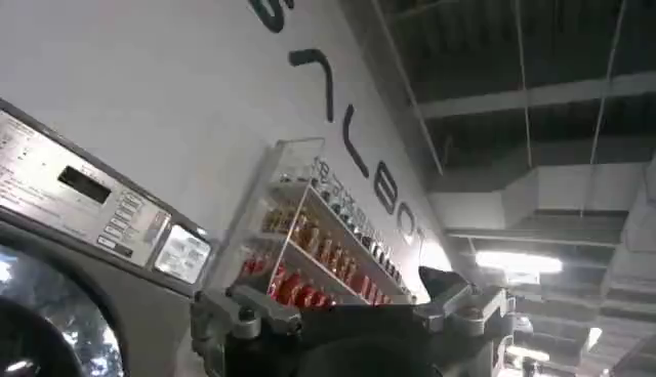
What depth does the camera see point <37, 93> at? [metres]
1.06 m
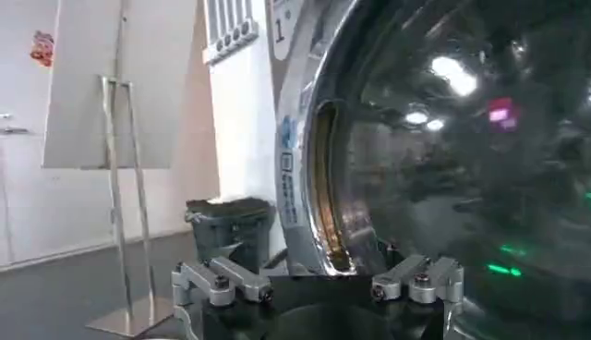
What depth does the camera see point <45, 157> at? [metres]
1.10 m
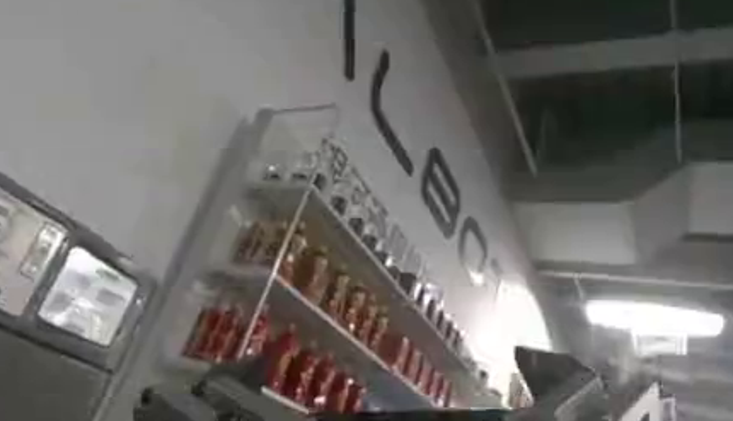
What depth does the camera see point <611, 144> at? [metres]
4.61 m
